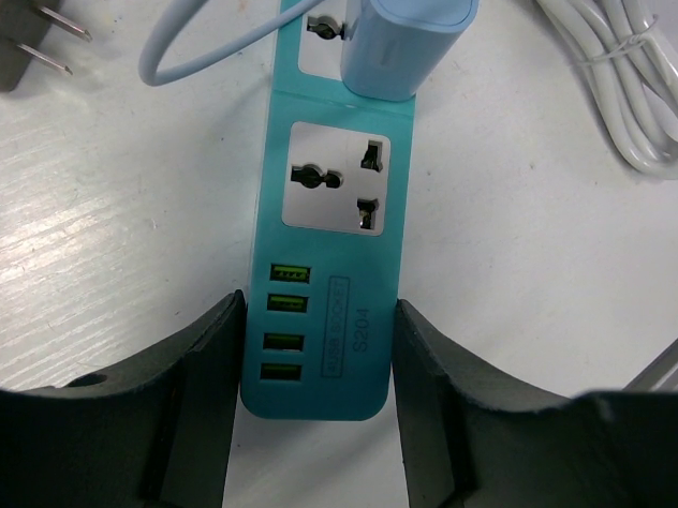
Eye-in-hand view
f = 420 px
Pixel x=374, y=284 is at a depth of 0.139 meters.
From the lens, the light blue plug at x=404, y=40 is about 0.108 meters away.
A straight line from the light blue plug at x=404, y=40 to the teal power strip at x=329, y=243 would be 0.062 meters long.
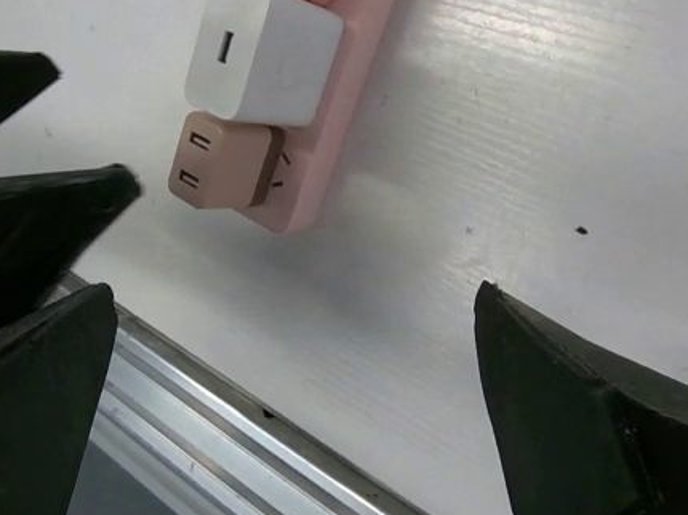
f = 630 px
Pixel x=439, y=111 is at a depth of 0.288 meters.
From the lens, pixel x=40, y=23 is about 0.426 meters away.
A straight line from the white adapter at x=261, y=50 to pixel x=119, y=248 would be 0.218 meters long.
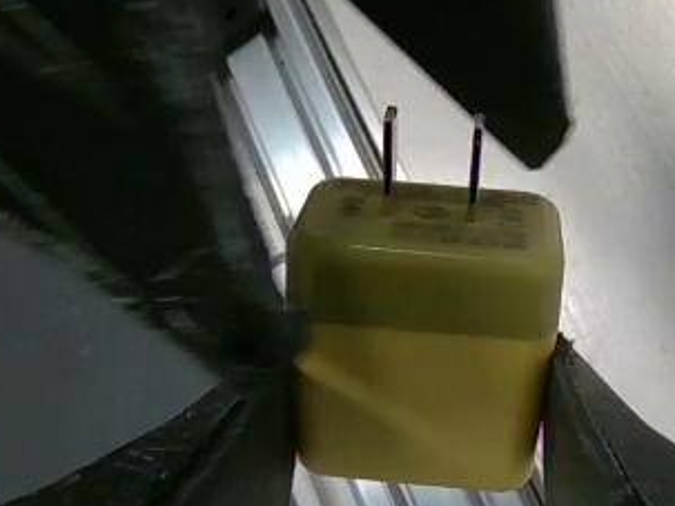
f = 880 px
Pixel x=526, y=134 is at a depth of 0.178 meters.
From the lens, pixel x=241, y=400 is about 0.116 meters away.
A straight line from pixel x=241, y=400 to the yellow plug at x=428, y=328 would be 0.030 meters long.
